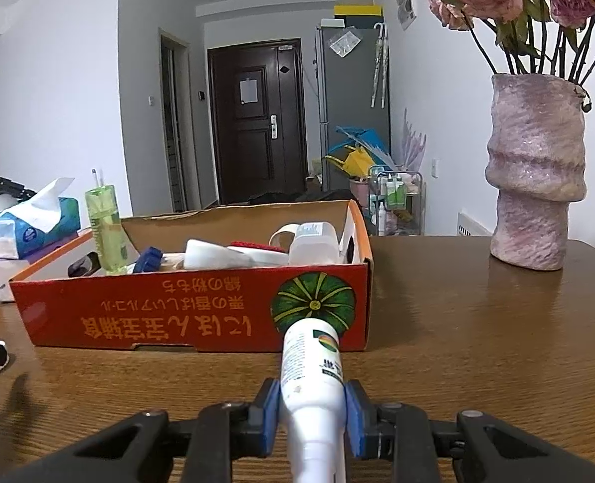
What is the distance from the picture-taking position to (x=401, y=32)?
2052 mm

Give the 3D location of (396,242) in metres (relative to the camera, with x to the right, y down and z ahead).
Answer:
(0.137, 0.000, 0.506)

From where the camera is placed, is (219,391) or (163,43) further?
(163,43)

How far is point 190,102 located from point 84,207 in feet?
5.977

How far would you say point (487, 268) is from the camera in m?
0.403

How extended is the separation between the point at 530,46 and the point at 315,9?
178.23 inches

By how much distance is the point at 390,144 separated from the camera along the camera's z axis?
2784mm

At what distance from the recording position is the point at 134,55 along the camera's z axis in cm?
252.7

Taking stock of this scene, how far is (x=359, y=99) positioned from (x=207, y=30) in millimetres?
2649

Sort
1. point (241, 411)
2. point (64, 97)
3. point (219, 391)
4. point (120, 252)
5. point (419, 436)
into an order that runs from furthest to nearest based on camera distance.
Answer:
point (64, 97) → point (120, 252) → point (219, 391) → point (241, 411) → point (419, 436)

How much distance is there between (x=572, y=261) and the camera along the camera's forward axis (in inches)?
16.42

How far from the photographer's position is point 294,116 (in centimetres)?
445.3

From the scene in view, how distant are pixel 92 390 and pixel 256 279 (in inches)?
5.87

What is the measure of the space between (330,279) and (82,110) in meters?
2.895

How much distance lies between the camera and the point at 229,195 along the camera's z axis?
476.6 cm

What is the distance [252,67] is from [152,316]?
462.3cm

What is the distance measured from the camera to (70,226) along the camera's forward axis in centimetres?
47.2

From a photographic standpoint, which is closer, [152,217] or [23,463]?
[23,463]

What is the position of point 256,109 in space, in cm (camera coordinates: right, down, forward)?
(-51.3, -166.6, 443.2)

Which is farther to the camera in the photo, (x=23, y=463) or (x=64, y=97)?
(x=64, y=97)

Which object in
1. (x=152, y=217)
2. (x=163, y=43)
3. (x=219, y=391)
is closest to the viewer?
(x=219, y=391)

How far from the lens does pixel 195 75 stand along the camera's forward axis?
395.1 centimetres

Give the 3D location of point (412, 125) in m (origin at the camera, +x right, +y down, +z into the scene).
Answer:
(0.669, -0.711, 2.080)
